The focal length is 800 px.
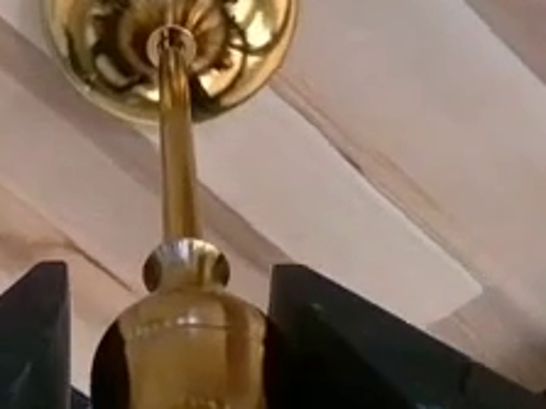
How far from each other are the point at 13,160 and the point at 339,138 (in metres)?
0.098

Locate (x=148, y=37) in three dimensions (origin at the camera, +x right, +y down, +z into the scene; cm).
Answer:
(-3.2, -4.2, 19.7)

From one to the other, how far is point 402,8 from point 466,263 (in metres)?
0.089

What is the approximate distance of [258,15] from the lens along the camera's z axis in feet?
0.667

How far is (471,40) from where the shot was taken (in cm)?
22.6

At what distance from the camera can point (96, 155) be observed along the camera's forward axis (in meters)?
0.235

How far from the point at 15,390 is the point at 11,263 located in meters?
0.198

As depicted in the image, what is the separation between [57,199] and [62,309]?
161 millimetres

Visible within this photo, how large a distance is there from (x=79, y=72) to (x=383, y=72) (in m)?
0.084

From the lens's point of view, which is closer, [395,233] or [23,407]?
[23,407]

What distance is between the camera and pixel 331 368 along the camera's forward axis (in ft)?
0.286

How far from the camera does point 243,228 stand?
25.4 centimetres

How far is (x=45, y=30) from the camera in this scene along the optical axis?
0.210 metres

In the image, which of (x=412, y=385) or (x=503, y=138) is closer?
(x=412, y=385)

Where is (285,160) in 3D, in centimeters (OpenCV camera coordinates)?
(0.3, -1.3, 24.2)

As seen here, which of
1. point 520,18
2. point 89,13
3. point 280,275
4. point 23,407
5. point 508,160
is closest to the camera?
point 23,407

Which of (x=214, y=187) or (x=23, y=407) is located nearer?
(x=23, y=407)

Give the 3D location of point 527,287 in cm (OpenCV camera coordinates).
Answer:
(7.8, 2.6, 27.5)

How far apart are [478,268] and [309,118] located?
0.253 feet

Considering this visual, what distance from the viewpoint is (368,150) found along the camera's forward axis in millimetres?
243

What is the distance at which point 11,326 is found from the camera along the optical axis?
80 millimetres

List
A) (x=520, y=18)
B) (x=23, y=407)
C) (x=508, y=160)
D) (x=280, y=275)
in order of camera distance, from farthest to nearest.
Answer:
(x=508, y=160) > (x=520, y=18) > (x=280, y=275) > (x=23, y=407)

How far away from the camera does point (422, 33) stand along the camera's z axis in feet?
0.735
